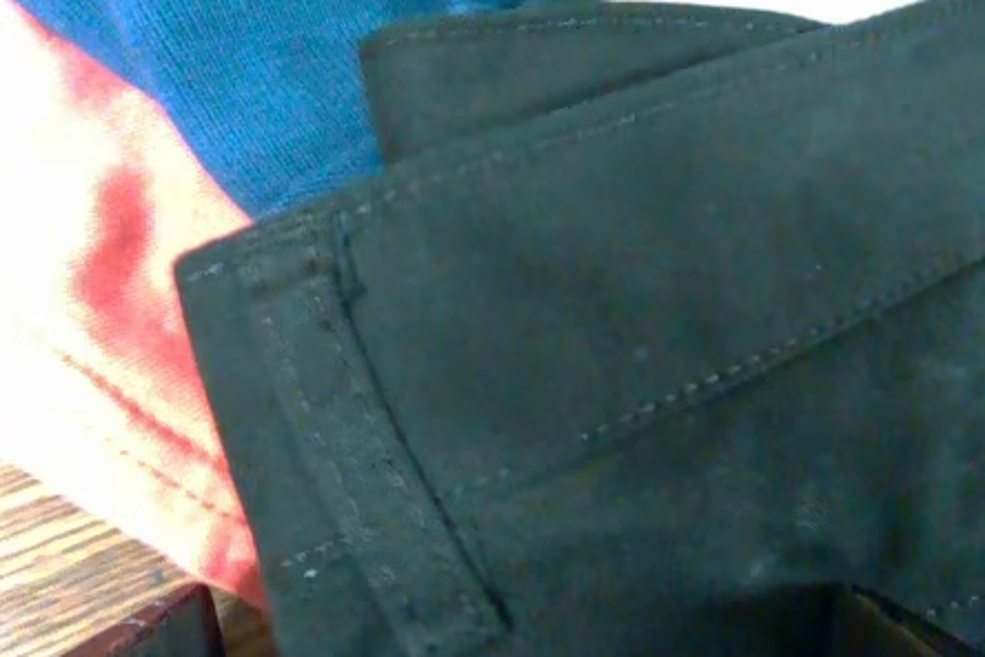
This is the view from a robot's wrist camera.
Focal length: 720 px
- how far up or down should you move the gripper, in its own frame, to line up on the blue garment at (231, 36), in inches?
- The gripper's vertical error to the blue garment at (231, 36), expressed in its own frame, is 3 in up.
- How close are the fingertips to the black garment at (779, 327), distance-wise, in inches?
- The separation between the fingertips and the black garment at (779, 327) measures 2 in.
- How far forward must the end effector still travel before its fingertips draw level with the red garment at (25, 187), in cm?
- Only counting the approach direction, the red garment at (25, 187) is forward of the fingertip plane by 4 cm.
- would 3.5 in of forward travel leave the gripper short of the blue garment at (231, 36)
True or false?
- False
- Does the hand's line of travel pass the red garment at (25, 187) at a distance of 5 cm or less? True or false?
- False
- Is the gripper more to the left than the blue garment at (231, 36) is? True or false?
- False
